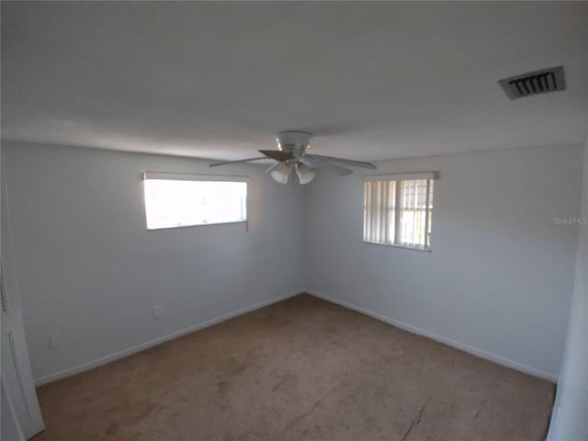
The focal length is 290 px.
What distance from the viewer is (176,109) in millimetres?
1494

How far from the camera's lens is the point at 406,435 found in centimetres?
204

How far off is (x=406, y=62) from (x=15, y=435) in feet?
5.87

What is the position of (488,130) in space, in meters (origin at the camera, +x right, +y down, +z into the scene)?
(1.33, -0.62, 1.96)

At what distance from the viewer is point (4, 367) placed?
1.94 m

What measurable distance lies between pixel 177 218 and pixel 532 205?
3683 mm

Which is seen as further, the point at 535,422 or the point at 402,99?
the point at 535,422

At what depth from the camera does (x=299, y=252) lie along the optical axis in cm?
482

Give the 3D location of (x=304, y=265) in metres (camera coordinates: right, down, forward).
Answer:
(0.18, 0.77, 4.92)

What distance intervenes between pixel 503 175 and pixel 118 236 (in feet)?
12.8

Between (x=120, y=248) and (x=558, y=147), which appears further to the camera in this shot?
(x=120, y=248)

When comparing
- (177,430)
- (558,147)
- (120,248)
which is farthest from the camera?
(120,248)

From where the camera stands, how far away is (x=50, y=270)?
8.48 ft

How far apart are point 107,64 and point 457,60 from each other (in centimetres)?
119

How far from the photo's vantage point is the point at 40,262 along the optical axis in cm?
253

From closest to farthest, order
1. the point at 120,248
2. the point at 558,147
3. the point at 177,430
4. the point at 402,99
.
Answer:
1. the point at 402,99
2. the point at 177,430
3. the point at 558,147
4. the point at 120,248

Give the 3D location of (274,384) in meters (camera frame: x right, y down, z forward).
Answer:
(-0.18, 1.49, 2.59)

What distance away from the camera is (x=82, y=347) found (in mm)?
2795

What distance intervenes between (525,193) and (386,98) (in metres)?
2.22

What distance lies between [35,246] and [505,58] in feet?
11.2

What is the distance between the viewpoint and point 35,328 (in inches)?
100

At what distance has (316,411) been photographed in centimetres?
226

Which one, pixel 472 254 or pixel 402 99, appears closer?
pixel 402 99
